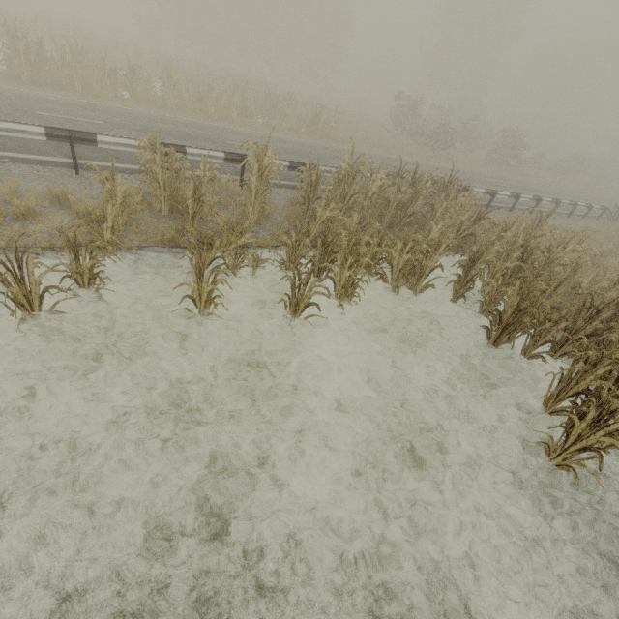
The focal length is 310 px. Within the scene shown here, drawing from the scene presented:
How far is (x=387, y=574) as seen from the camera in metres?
3.45

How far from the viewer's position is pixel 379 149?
21.6 m

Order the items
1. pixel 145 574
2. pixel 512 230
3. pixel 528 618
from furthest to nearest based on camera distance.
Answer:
1. pixel 512 230
2. pixel 528 618
3. pixel 145 574

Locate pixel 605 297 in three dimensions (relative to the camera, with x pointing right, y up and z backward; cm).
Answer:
(629, 26, -656)

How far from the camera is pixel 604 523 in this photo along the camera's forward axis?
424 centimetres

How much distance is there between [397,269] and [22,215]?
741 centimetres

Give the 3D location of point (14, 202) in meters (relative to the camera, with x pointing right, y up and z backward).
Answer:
(-5.29, 1.91, -5.54)

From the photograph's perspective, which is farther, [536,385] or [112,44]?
[112,44]

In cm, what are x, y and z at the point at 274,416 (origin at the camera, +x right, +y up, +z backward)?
(-53, -162, -468)

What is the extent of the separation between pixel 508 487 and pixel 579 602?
48.0 inches

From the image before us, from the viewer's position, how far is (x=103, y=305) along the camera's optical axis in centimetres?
558

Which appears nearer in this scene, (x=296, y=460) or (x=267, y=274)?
(x=296, y=460)

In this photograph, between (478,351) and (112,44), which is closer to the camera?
(478,351)

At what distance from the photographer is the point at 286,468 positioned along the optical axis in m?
4.13

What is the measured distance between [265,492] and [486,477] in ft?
10.5

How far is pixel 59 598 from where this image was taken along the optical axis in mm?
2781

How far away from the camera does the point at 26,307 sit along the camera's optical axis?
4.25 m

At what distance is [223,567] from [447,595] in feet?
8.03

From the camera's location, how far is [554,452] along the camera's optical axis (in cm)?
459

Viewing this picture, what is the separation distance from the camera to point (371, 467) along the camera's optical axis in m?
4.38

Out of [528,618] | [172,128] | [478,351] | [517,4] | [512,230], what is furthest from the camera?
[517,4]
